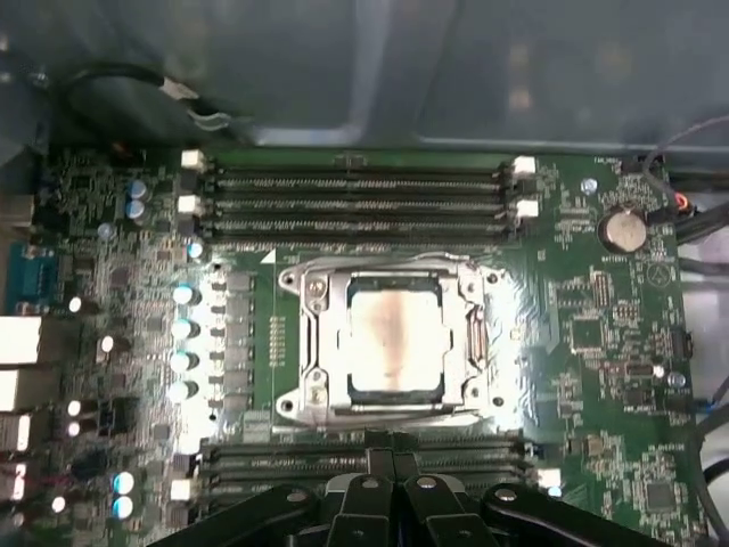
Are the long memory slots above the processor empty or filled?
Empty
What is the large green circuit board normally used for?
It connects a computer's processor, memory and other parts so they can work together.
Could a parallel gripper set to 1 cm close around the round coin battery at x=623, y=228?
no
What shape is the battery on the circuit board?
Round, like a coin
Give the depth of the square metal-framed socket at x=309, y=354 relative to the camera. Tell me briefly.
Looks like 20 cm.
